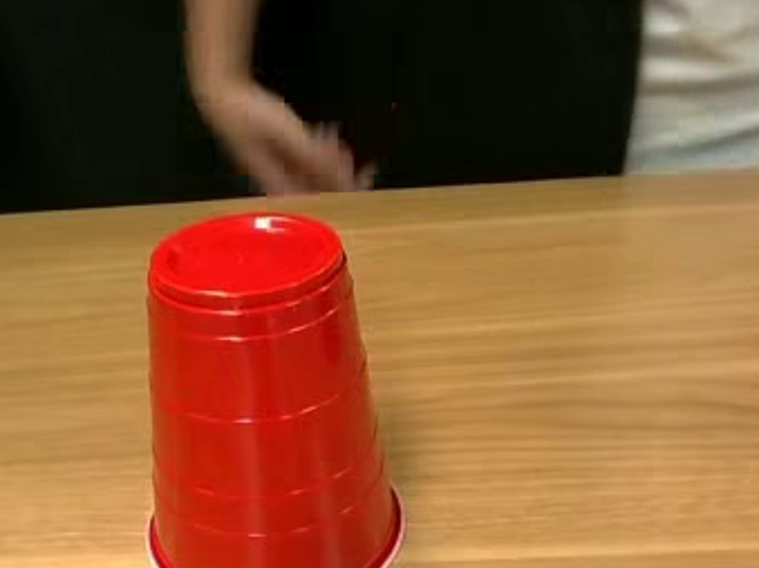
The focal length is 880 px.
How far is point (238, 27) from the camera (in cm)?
63.8
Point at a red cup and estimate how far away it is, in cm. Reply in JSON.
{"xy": [276, 522], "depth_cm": 27.9}
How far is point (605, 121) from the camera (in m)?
0.647
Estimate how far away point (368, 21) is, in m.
0.665
